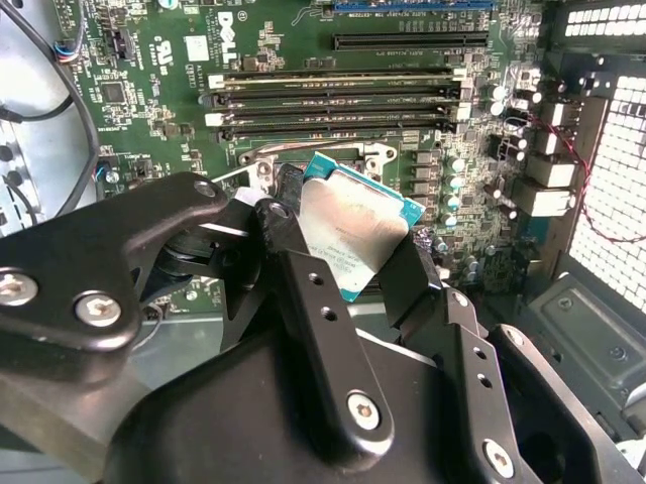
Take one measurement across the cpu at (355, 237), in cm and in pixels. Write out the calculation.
Actual size ~ 3.7 cm
Edge pixels: (300, 208), (390, 256)
Size in the image = sqrt((390 - 300)**2 + (256 - 208)**2) = 102 px
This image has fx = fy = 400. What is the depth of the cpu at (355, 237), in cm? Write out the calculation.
Distance = focal length * actual size / size in the image = 400 * 3.7 / 102 = 14.5 cm
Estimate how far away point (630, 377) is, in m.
0.20
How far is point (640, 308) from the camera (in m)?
0.21
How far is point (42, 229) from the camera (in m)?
0.07
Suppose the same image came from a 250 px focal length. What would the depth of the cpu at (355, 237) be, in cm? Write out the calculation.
Distance = focal length * actual size / size in the image = 250 * 3.7 / 102 = 9.1 cm
